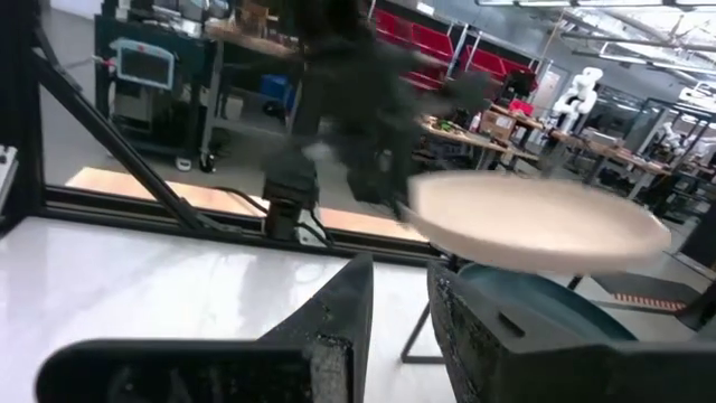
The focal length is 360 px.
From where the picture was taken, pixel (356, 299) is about 7.5 cm away.
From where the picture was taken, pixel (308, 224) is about 66.6 cm away.
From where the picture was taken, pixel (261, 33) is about 258.4 cm away.
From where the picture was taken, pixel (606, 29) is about 459.0 cm away.
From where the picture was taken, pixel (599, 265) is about 21.5 cm away.
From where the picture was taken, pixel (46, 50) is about 42.3 cm away.
